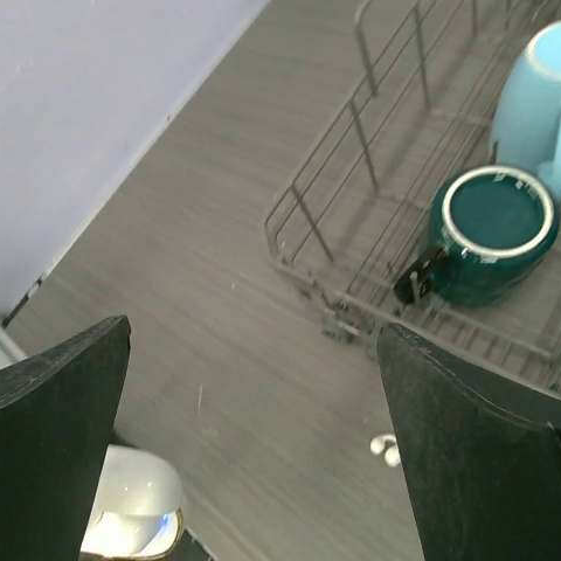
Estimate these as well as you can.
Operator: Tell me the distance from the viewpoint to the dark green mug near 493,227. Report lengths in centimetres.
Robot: 30.4 cm
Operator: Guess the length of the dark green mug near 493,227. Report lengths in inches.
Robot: 4.3 in
